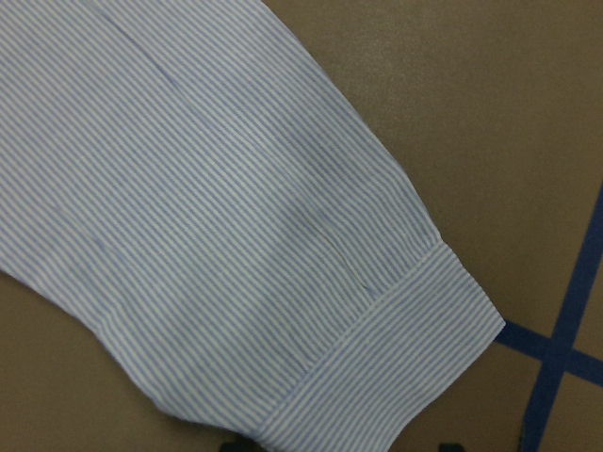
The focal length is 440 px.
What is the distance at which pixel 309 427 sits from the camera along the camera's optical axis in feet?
0.527

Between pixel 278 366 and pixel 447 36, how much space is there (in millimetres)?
156

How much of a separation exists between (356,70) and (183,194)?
0.089 metres

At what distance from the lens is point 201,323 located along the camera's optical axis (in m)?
0.162

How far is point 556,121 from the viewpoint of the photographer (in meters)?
0.189

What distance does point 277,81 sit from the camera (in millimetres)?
181

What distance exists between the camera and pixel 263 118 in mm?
179

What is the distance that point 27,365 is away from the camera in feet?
0.523

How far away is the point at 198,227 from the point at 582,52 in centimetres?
18.6

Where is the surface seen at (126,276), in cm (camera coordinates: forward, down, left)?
(16.3, 1.9, 6.6)

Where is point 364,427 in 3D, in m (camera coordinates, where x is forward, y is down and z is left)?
(0.164, 0.076, -0.023)

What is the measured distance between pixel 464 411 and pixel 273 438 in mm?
75

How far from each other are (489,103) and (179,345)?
0.528ft

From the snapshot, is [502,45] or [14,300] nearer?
[14,300]

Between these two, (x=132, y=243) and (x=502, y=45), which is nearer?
(x=132, y=243)

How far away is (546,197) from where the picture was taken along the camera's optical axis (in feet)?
0.606

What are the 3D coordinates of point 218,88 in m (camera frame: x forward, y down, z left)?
(0.178, -0.056, 0.035)

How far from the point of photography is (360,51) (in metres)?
0.186

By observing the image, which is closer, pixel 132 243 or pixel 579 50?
pixel 132 243

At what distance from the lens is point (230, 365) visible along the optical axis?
16.1 centimetres

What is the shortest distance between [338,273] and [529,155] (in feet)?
0.321
